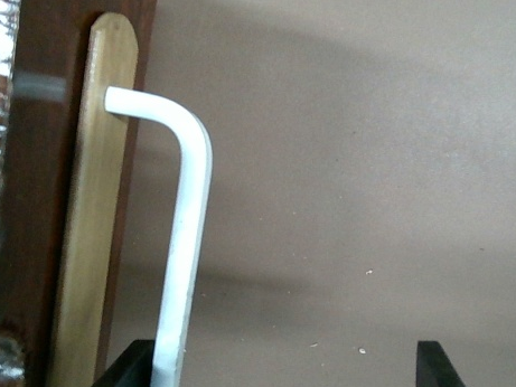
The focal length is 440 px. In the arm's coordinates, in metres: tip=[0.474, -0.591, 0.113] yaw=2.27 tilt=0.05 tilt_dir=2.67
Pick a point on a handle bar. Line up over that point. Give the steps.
Handle bar: pixel (183, 252)
Spot straight below the gripper: (292, 281)
Gap right in the image ~ -0.028 m
Gap up in the image ~ 0.050 m
Image right, in the arm's axes = (cos(yaw), sin(yaw)) = (cos(2.27), sin(2.27)) = (-0.644, 0.765)
Image up, in the arm's axes = (-sin(yaw), cos(yaw)) = (-0.765, -0.644)
Move = gap right * image right + gap up * image up = -0.028 * (-0.644, 0.765) + 0.050 * (-0.765, -0.644) = (-0.020, -0.054) m
Target = tip + move = (0.474, -0.591) + (-0.020, -0.054) = (0.454, -0.645) m
Distance to move = sqrt((-0.020)**2 + (-0.054)**2) = 0.058 m
Lined up to begin with (within 0.02 m)? 0.058 >= 0.02, so no
